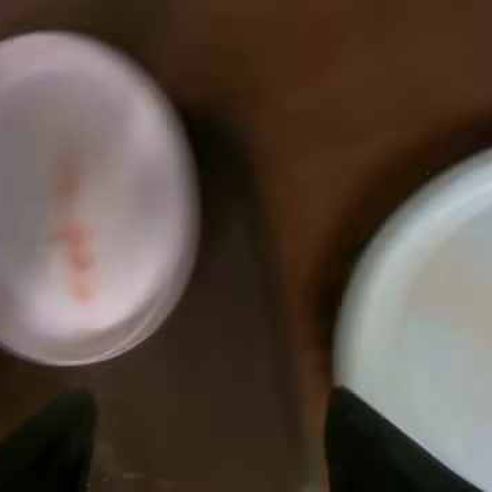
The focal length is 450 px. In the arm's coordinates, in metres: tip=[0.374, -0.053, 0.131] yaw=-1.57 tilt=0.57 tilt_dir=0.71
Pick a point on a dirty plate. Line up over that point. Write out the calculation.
Dirty plate: at (491, 343)
Spot straight below the gripper: (315, 313)
Offset right in the image ~ 0.076 m
Offset up in the image ~ -0.008 m
Image right, in the arm's axes = (cos(yaw), sin(yaw)) = (cos(-1.57), sin(-1.57)) = (0.001, -1.000)
Image up, in the arm's axes = (-sin(yaw), cos(yaw)) = (1.000, 0.001)
Move = offset right * image right + offset up * image up = 0.076 * (0.001, -1.000) + (-0.008) * (1.000, 0.001) = (-0.008, -0.076) m
Target = tip + move = (0.374, -0.053) + (-0.008, -0.076) = (0.366, -0.129) m
Length of the move = sqrt((-0.008)**2 + (-0.076)**2) = 0.076 m
Lined up before moving (within 0.02 m)? 0.076 >= 0.02, so no
